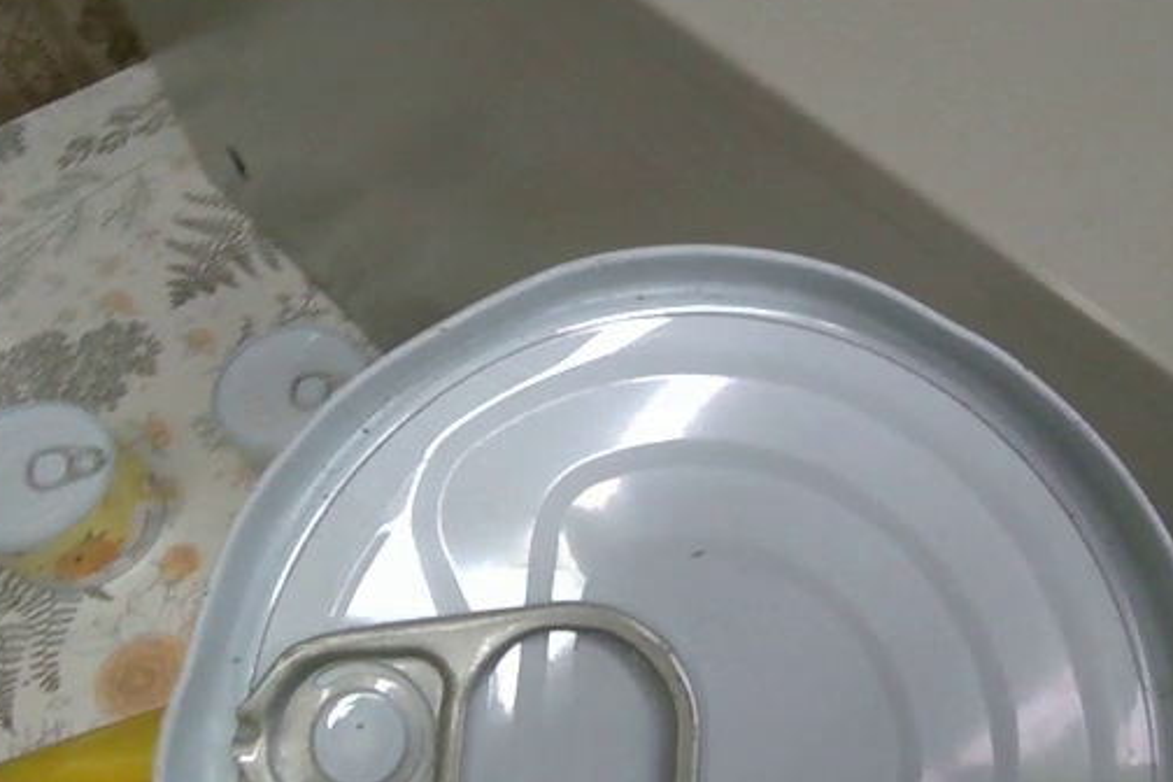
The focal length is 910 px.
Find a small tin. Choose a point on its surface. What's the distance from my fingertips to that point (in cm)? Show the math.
Where the fingertips would meet: at (698, 707), depth ≈ 9.4 cm
Small tin: at (38, 492), depth ≈ 41.0 cm
Forward = object depth − fingertip depth = 41.0 − 9.4 = 31.6 cm
Right of the fingertips ≈ -29.5 cm
Down from the fingertips ≈ 1.9 cm
Distance = √(forward² + right² + down²) = √(31.6² + (-29.5)² + 1.9²) = 43.3 cm
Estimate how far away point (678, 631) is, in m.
0.066
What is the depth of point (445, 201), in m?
0.327
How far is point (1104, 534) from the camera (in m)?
0.067
